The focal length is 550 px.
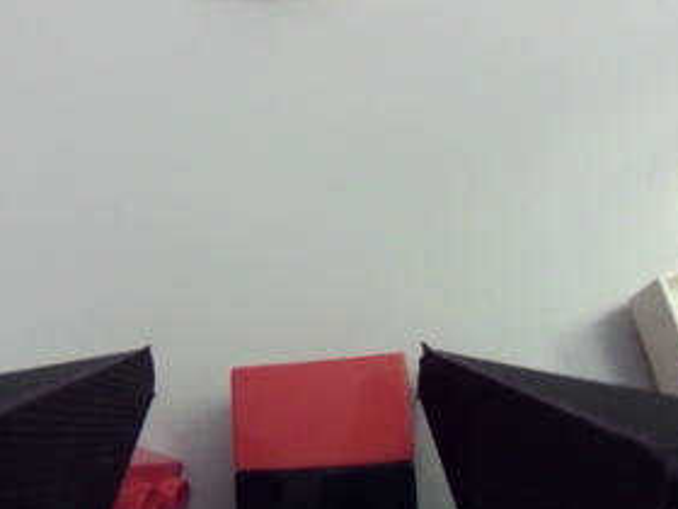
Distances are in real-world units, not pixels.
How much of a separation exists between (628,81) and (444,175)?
6.4 centimetres

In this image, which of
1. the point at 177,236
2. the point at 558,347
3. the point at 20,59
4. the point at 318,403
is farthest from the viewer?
the point at 20,59

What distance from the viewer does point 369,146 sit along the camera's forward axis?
0.142 meters

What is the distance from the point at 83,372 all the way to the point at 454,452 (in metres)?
0.069

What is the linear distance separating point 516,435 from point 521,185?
72 millimetres

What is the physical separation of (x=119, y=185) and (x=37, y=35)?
9.0 cm

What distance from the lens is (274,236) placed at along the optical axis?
5.46 inches

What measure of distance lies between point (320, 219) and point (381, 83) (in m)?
0.043

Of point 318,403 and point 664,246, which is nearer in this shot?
point 318,403

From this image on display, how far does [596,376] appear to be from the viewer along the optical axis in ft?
0.381

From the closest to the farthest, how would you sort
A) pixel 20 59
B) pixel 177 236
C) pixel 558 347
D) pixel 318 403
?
pixel 318 403
pixel 558 347
pixel 177 236
pixel 20 59

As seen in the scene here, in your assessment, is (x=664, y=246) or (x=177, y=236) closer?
(x=664, y=246)

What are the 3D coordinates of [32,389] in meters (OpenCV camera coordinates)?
(-0.044, 0.020, 0.069)

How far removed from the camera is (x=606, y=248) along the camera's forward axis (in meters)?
0.125

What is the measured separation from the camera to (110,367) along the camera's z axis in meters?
0.090

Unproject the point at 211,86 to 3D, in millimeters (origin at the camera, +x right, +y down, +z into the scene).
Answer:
(-38, -50, 157)

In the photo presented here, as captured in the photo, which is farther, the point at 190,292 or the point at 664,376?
the point at 190,292

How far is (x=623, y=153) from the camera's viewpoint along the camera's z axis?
13.1cm

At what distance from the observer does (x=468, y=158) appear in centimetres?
13.7

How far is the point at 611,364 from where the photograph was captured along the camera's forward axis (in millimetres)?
116

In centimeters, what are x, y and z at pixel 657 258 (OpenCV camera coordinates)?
(8.0, 0.2, 12.2)

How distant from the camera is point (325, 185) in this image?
0.462 ft

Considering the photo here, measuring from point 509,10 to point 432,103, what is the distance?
0.043 metres
